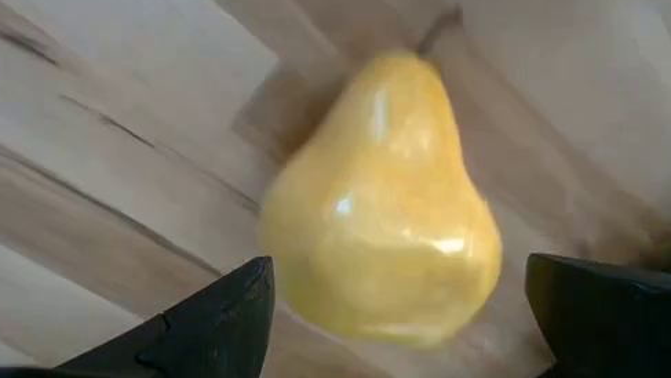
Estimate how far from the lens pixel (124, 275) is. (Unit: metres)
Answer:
0.20 m
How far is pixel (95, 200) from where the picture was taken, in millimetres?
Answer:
179 mm
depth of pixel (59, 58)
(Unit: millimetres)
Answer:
154 mm
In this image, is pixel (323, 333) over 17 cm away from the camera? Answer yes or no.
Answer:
yes
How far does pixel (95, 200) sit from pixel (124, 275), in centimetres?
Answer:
4 cm
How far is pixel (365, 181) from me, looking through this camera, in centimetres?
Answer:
11 cm
